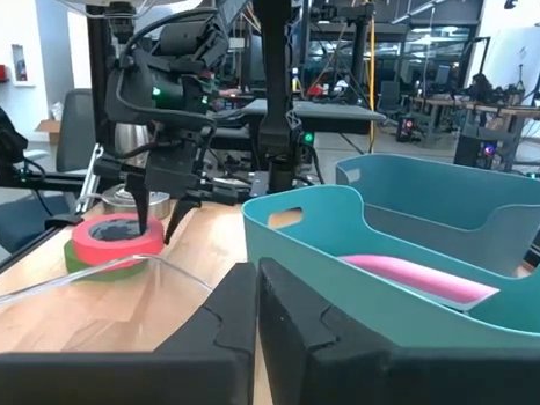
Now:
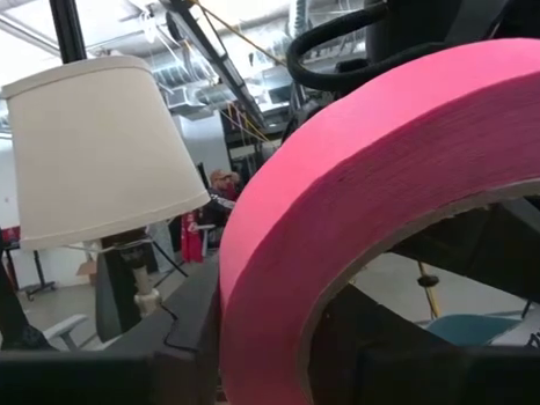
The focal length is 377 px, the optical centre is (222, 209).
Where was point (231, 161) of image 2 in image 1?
hidden
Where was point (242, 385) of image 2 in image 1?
moved
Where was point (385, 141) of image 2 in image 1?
moved
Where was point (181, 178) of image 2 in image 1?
out of view
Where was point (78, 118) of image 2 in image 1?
out of view
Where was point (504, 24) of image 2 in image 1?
out of view
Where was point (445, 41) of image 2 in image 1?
out of view
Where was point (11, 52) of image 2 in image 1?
out of view
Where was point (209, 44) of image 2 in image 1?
out of view
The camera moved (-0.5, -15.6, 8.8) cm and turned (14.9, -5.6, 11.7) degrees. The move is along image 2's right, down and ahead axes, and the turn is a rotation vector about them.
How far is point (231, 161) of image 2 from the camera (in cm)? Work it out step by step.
In image 1: hidden, so can't triangulate
Depth: about 573.4 cm
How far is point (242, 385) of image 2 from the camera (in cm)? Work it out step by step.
In image 1: it moved, so can't triangulate
Depth: about 8.5 cm
